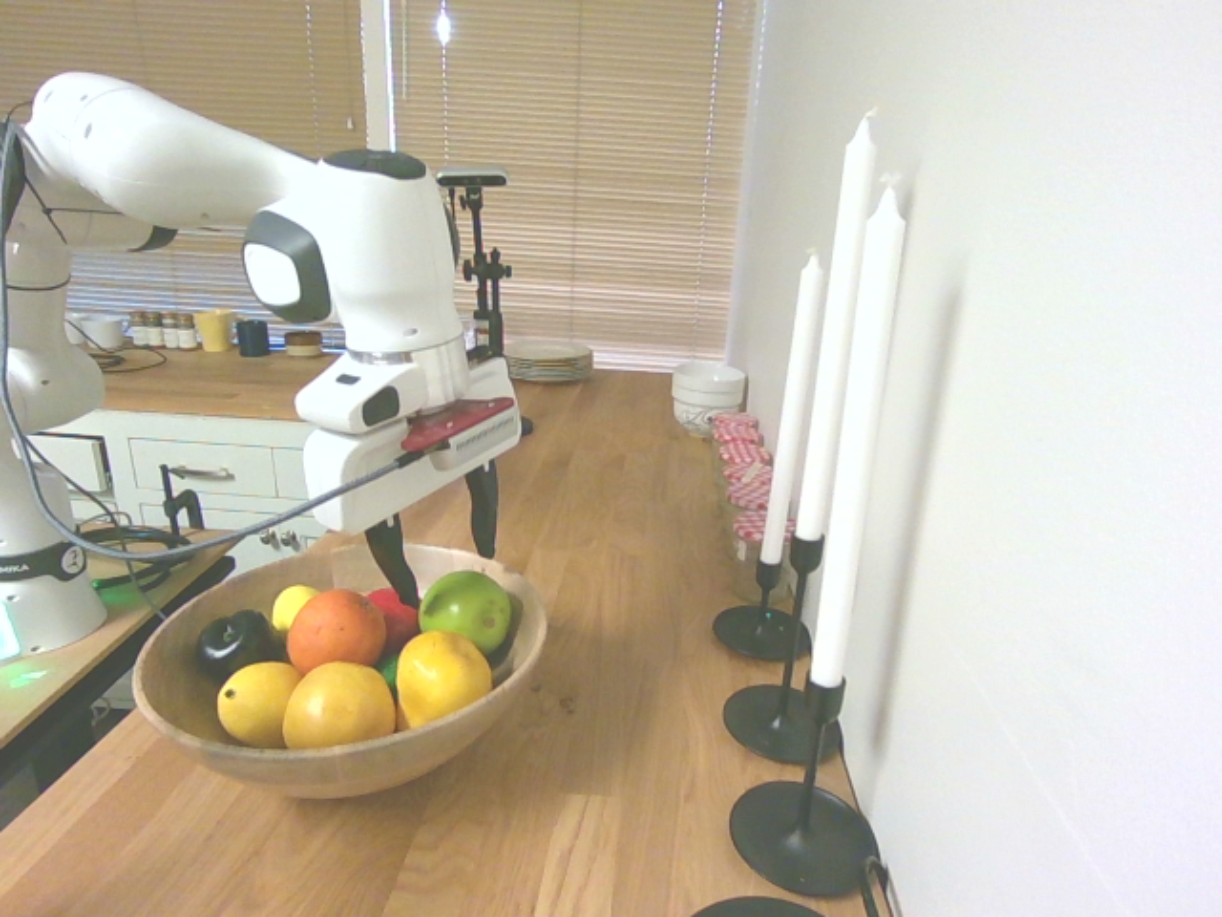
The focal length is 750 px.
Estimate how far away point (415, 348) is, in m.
0.532
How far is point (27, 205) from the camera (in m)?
0.706
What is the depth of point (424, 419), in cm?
56.6
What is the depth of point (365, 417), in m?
0.516
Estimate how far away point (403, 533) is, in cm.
59.4
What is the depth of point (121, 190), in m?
0.643
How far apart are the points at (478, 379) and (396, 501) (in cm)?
12.1
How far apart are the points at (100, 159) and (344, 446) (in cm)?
36.7
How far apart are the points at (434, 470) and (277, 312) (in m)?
0.167
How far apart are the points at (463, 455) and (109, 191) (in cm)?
38.8
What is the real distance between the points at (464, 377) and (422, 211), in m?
0.126
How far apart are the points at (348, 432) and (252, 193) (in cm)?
31.5
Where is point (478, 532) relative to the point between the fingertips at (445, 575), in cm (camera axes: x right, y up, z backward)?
2.6, 3.7, -1.6
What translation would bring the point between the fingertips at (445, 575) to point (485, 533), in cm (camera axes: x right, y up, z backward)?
3.3, 3.6, -1.3
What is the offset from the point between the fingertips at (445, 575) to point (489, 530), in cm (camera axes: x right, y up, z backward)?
3.6, 3.9, -1.6
